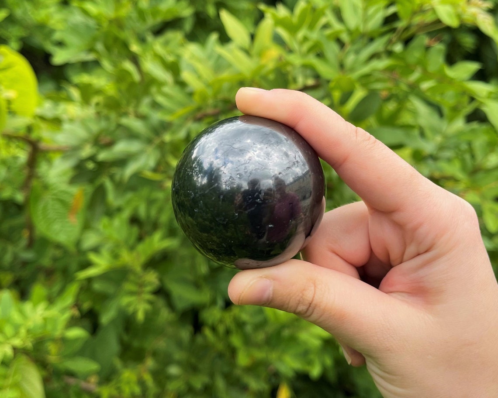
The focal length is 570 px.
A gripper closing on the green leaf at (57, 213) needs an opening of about 6 cm.
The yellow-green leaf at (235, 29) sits 52 cm from the camera.
